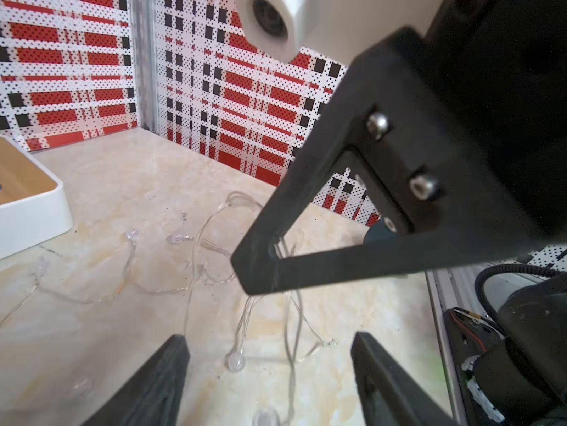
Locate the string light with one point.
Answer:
[131, 254]

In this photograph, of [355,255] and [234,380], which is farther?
[234,380]

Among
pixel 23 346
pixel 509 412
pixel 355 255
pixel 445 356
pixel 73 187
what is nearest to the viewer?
pixel 355 255

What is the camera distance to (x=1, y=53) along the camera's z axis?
361 millimetres

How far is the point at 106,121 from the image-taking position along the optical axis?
548mm

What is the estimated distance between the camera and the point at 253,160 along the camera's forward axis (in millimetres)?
613

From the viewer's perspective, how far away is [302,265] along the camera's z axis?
0.256 feet

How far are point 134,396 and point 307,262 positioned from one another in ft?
0.197

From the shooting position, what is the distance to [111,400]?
6.2 cm

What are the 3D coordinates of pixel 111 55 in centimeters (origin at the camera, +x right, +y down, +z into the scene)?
(-38.9, -33.1, 50.9)

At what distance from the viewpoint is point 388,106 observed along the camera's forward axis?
0.228 ft

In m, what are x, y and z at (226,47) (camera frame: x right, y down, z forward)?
(-0.125, -0.339, 0.511)

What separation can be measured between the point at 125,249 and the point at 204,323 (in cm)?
14.6

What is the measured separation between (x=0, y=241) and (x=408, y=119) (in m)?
0.381

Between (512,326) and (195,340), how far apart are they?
298 millimetres

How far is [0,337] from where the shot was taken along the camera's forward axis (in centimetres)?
19.6

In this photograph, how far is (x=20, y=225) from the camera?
0.810 feet

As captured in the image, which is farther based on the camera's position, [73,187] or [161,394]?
[73,187]
